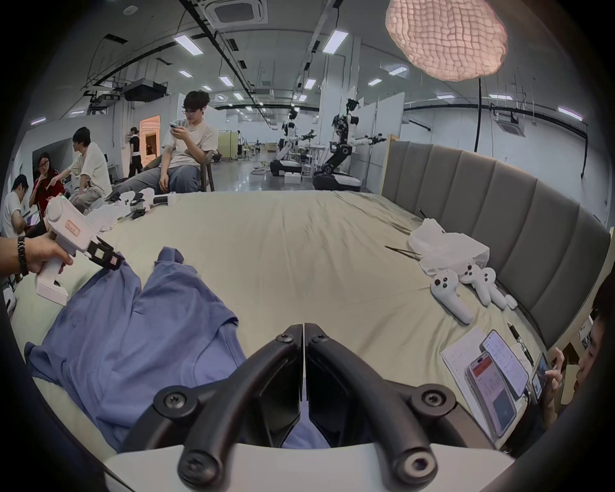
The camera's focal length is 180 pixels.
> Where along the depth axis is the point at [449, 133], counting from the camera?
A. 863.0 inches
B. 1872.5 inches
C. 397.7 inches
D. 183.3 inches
D. 183.3 inches
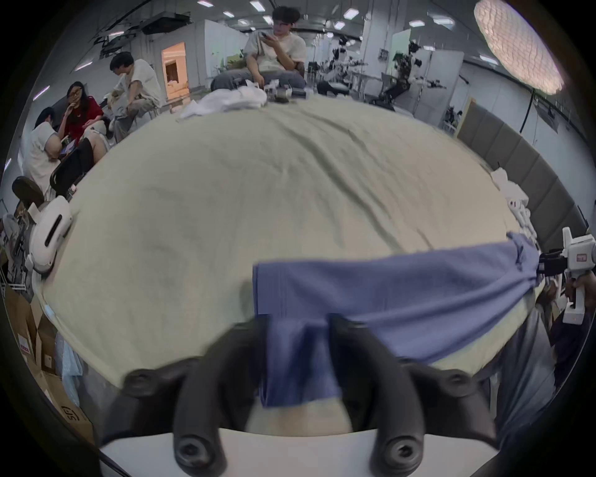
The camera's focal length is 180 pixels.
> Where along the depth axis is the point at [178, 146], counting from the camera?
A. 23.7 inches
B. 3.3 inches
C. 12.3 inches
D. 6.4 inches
C. 12.3 inches
